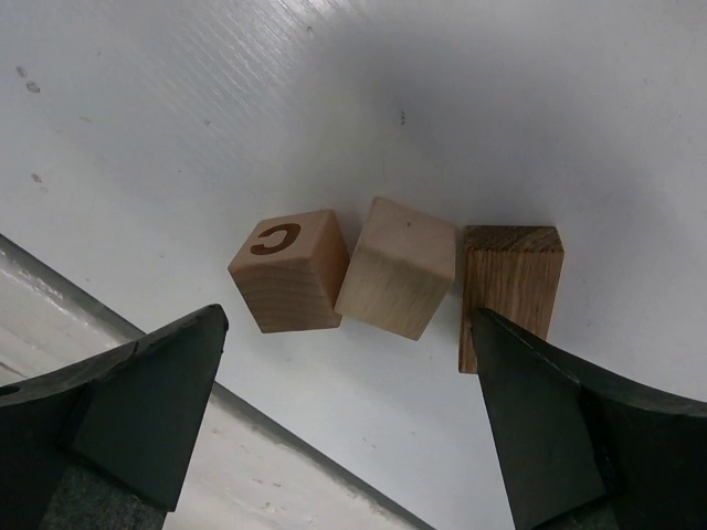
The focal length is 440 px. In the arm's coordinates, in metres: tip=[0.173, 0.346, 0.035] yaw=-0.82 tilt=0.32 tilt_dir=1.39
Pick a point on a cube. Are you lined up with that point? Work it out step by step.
Cube: at (399, 278)
Spot straight below the gripper: (347, 316)
Offset right in the image ≈ 0.018 m
Offset up in the image ≈ 0.023 m
Image right, in the arm's axes = (cos(yaw), sin(yaw)) = (cos(-0.82), sin(-0.82)) = (0.682, -0.731)
Image up, in the arm's axes = (-sin(yaw), cos(yaw)) = (0.731, 0.682)
Move = offset right * image right + offset up * image up = 0.018 * (0.682, -0.731) + 0.023 * (0.731, 0.682) = (0.029, 0.003) m
New position = tip + move = (0.173, 0.346) + (0.029, 0.003) = (0.202, 0.349) m
Distance to move = sqrt(0.029^2 + 0.003^2) = 0.029 m
Lined up (within 0.02 m)? 0.029 >= 0.02, so no
